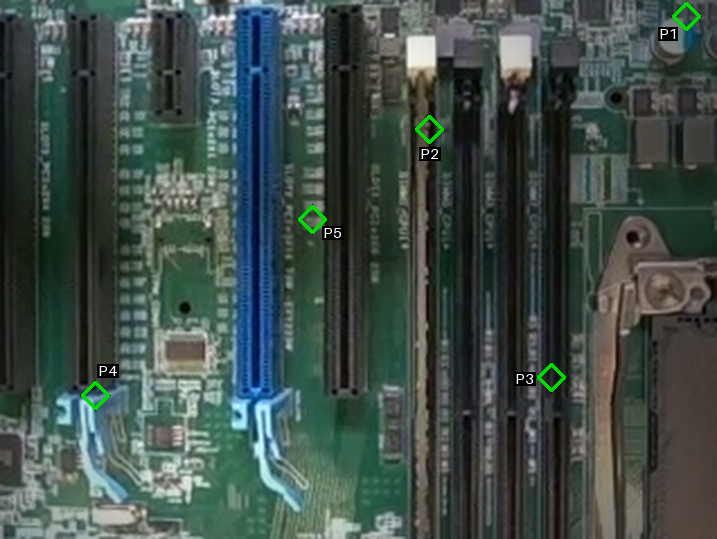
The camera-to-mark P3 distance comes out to 20.6 centimeters.
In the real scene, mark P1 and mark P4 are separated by 16.3 centimeters, point to point.
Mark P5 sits 21.2 centimeters from the camera.
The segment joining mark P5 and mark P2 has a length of 3.5 centimeters.
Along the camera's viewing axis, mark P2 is 20.4 centimeters out.
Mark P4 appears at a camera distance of 20.7 centimeters.
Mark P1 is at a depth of 20.4 centimeters.
